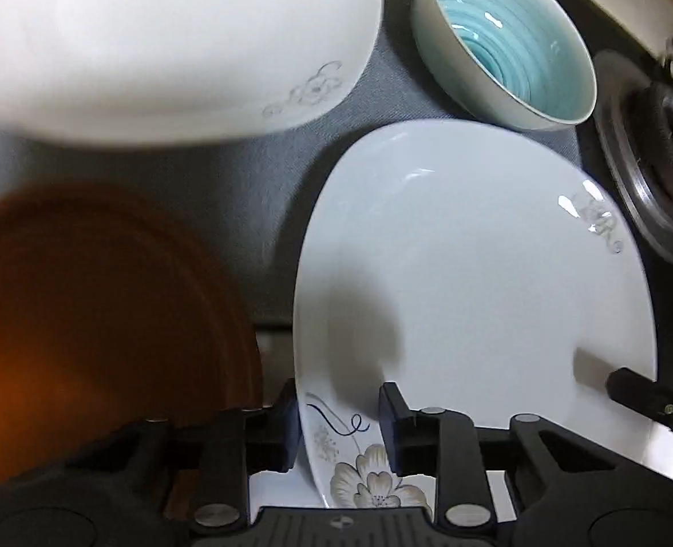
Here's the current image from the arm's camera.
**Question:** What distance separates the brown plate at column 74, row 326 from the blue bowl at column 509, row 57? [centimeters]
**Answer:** 26.9

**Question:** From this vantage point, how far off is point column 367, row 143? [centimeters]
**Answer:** 16.4

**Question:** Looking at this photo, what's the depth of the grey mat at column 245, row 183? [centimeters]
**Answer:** 16.7

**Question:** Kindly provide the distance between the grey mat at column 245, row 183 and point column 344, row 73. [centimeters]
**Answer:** 5.9

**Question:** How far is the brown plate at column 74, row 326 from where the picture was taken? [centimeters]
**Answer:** 13.0

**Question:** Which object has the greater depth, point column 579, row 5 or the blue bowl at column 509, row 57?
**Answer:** point column 579, row 5

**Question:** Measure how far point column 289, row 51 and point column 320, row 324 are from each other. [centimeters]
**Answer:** 11.5

